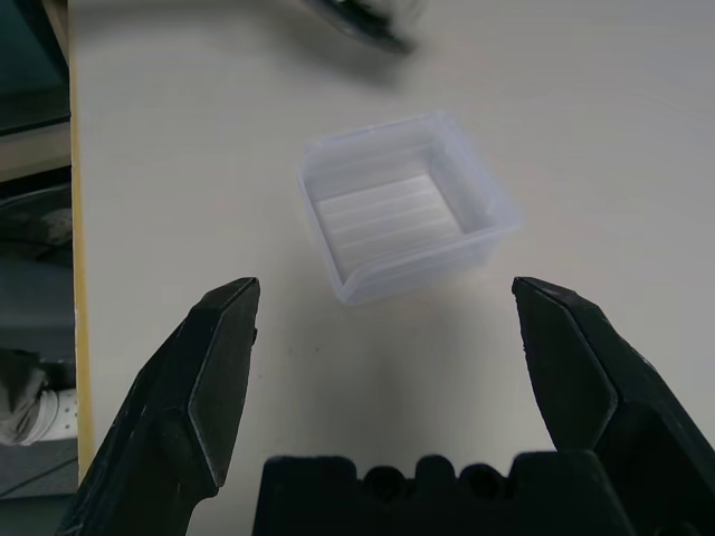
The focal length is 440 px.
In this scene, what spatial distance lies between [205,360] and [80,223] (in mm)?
232

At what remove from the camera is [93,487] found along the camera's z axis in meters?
0.063

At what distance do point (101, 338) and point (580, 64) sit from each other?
414 millimetres

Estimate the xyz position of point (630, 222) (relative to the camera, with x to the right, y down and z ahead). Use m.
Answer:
(0.178, -0.029, 0.276)

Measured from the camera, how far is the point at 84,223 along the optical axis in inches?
10.50

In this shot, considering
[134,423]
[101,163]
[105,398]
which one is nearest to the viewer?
[134,423]

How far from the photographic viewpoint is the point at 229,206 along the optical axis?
0.928 feet

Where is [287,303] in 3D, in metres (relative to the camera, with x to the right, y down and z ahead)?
(-0.034, 0.019, 0.247)

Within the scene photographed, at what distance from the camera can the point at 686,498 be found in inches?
2.59

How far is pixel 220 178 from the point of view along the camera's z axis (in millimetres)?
296

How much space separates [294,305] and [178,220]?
0.315ft

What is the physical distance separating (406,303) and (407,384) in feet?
0.154

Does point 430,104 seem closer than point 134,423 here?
No

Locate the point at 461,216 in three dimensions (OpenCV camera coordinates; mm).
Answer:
(70, -33, 275)

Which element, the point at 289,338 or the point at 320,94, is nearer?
the point at 289,338

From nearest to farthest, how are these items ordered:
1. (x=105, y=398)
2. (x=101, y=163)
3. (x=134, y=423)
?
1. (x=134, y=423)
2. (x=105, y=398)
3. (x=101, y=163)

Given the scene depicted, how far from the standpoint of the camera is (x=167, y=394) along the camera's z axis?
0.076m

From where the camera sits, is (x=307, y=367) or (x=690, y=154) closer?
(x=307, y=367)

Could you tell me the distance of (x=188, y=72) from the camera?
0.366 metres

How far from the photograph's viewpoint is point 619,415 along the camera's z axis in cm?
7.5

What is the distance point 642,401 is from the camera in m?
0.074

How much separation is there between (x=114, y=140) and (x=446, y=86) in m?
0.257

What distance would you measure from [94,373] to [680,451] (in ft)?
0.757
